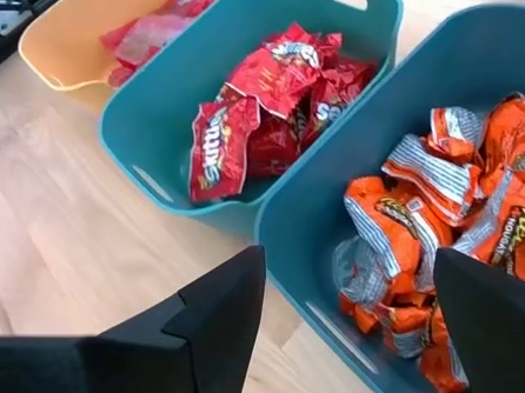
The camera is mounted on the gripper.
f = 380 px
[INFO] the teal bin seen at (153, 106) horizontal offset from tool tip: 13.8 centimeters left
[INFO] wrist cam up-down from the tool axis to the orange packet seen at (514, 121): 1.6 centimeters up
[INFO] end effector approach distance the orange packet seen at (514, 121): 12.9 centimeters
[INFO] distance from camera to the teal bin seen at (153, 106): 29.7 centimeters
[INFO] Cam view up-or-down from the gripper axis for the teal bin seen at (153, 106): up
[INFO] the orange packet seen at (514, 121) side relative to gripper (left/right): right
